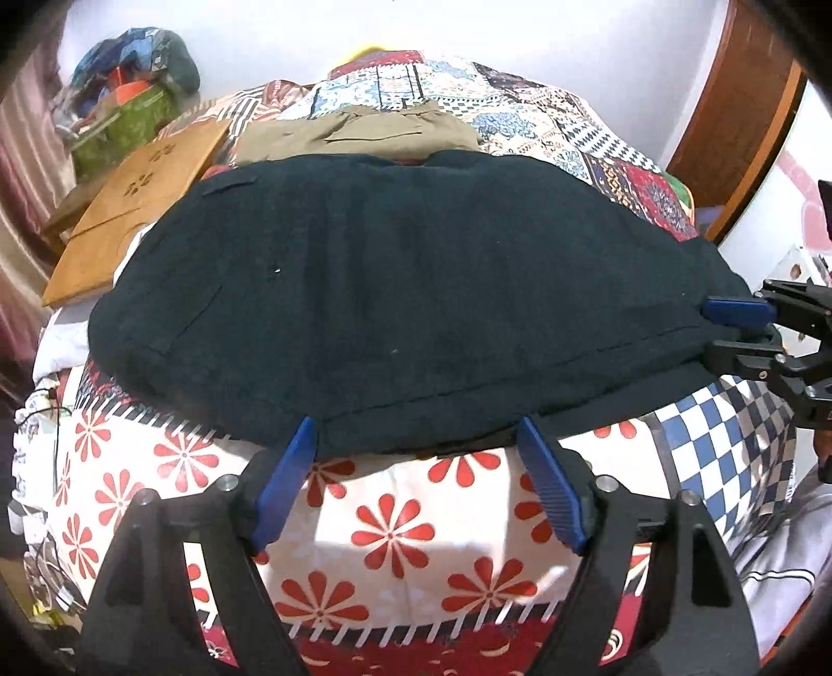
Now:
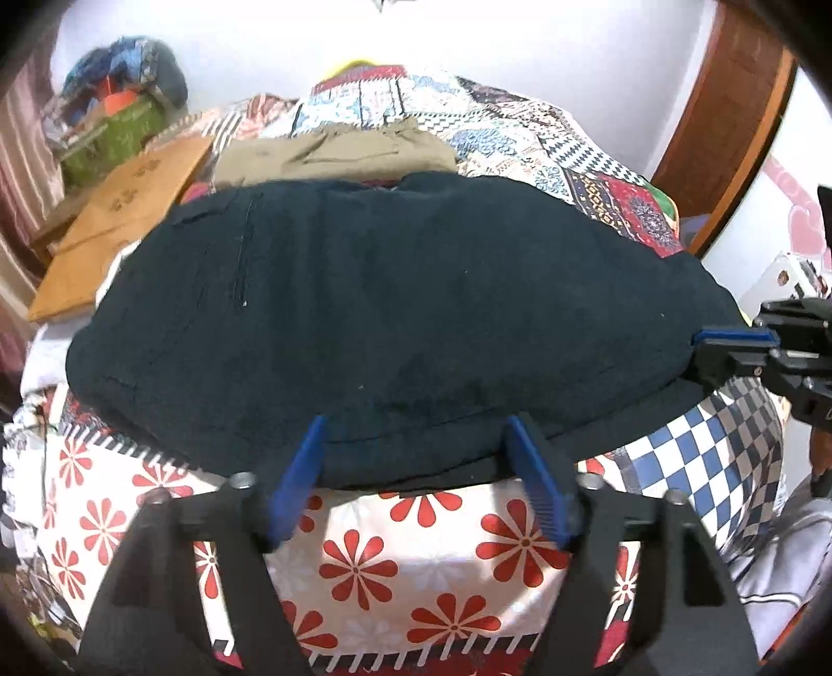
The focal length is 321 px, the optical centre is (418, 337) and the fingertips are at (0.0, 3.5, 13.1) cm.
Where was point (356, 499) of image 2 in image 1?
[392, 463]
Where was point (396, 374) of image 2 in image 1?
[432, 340]
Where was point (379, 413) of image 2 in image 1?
[418, 376]
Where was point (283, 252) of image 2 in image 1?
[317, 221]
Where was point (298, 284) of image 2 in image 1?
[333, 251]
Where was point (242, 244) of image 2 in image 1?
[273, 214]
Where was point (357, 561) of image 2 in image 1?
[392, 526]
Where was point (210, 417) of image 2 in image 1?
[238, 384]
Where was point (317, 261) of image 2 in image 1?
[352, 229]
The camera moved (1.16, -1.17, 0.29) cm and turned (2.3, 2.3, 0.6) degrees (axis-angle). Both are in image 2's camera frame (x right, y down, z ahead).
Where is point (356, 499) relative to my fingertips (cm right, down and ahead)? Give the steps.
Match in image 1: (392, 463)
Lens distortion: too large to triangulate
Depth ≈ 13.1 cm
Right of the camera ≈ -2.8 cm
Down from the camera ≈ 7.4 cm
From the fingertips = (right, down, depth) − fingertips = (-2.8, 7.4, 13.1) − (0.0, 3.5, 13.1) = (-2.8, 3.9, 0.0) cm
Between the fingers? no
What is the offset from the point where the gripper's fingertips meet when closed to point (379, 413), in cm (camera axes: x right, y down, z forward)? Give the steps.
Match in image 1: (418, 376)
Lens distortion: small
Without the rotation = (418, 376) rotated by (-2.3, -2.3, -0.6) degrees = (406, 389)
Parallax in x = 406 − 379 = 27 px
Pixels from centre = 406 − 418 = -12 px
Depth = (focal length × move right − pixels from centre × move ahead) / parallax = (321 × 1.16 − (-12) × 0.29) / 27 = (372.36 − (-3.48)) / 27 = 375.84 / 27 = 13.9 cm
Right of the camera = (x − centre x) × depth / focal length = (379 − 418) × 13.9 / 321 = -1.7 cm
Down from the camera = (y − centre y) × depth / focal length = (413 − 337) × 13.9 / 321 = 3.3 cm
From the fingertips = (right, down, depth) − fingertips = (-1.7, 3.3, 13.9) − (0.0, 3.5, 13.1) = (-1.7, -0.2, 0.8) cm
Between the fingers? maybe
